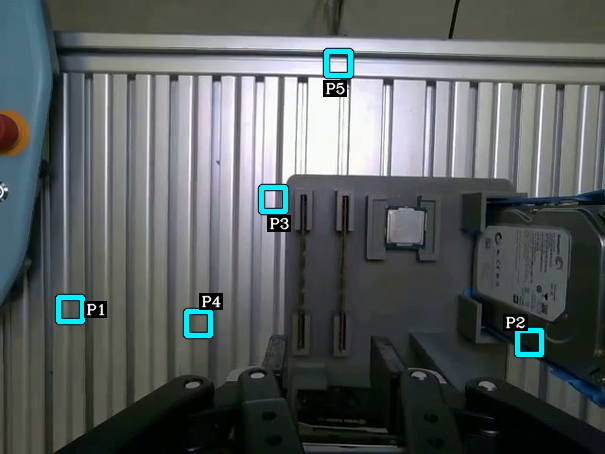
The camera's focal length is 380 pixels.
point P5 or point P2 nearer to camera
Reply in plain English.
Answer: Point P2 is the nearer one.
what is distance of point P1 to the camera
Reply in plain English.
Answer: It's roughly 35.5 centimeters from the lens.
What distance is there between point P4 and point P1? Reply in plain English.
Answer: ~12.5 centimeters
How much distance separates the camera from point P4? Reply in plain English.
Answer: 35.3 centimeters from the camera.
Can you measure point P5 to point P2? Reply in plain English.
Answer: I get 27.5 centimeters.
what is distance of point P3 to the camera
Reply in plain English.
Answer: That's 34.7 centimeters.
